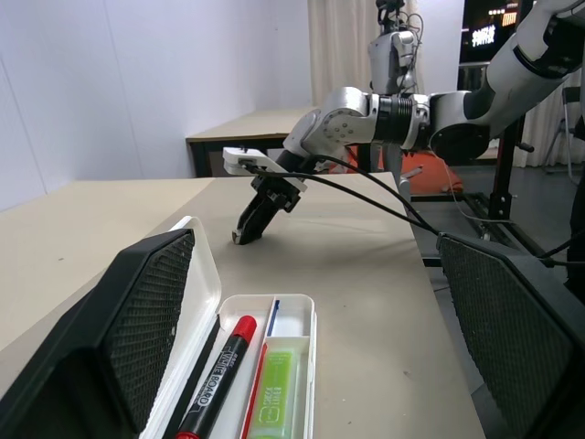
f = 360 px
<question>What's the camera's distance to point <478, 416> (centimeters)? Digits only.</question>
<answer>23.0</answer>
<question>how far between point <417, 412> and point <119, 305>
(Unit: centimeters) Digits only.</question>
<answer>23.7</answer>
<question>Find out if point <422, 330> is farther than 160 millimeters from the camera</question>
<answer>yes</answer>
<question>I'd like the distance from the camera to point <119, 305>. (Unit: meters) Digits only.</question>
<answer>0.062</answer>
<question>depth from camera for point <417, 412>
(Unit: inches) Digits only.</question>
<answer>9.3</answer>
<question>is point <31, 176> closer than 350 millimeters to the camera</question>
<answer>no</answer>
